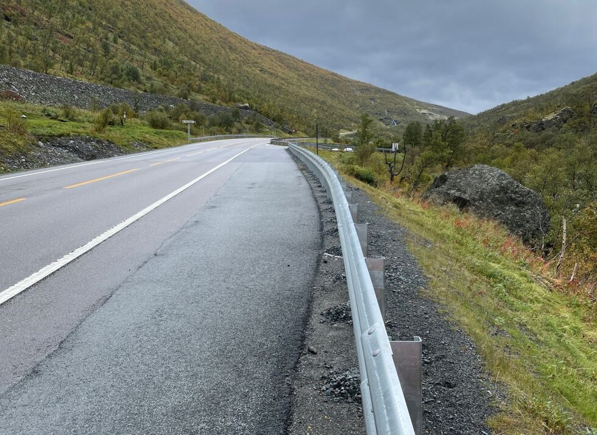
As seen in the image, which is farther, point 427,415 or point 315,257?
point 315,257

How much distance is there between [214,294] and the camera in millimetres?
4301

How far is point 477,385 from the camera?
9.27 feet

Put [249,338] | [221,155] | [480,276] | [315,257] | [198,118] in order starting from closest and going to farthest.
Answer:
[249,338] → [315,257] → [480,276] → [221,155] → [198,118]

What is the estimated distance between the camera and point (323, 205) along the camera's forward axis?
9.48 meters

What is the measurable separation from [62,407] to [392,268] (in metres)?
3.90

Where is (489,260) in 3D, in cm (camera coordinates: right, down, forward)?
(417, 94, 943)

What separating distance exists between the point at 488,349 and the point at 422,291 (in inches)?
48.0

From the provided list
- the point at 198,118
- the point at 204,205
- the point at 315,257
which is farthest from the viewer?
the point at 198,118

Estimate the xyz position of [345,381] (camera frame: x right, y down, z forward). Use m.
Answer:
(0.30, 1.04, 2.76)

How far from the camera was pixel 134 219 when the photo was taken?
24.7 ft

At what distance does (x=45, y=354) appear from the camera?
3.10 metres

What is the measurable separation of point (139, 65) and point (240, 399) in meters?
82.8

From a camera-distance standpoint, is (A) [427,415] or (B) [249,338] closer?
(A) [427,415]

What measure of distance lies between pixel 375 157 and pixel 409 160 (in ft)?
42.6

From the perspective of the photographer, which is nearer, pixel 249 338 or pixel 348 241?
pixel 249 338

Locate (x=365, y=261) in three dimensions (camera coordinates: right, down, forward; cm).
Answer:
(48, 31, 306)

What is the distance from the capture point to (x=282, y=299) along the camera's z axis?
4191 millimetres

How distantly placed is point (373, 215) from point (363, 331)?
6948 millimetres

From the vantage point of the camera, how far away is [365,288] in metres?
2.75

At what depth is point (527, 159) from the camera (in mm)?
53438

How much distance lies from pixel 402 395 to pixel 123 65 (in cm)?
7276

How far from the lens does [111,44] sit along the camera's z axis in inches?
3081
